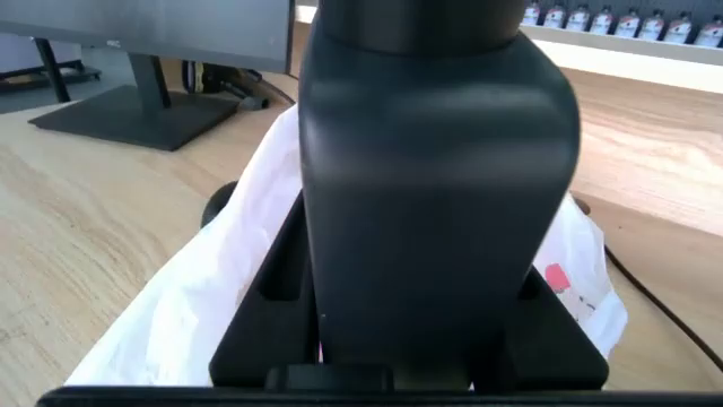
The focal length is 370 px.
Pixel [73, 222] appears at a camera distance of 14.4 inches.
The depth at pixel [524, 358] is 2.7 inches.
The depth gap between pixel [45, 233] and the farther pixel [225, 124] is 9.4 inches.
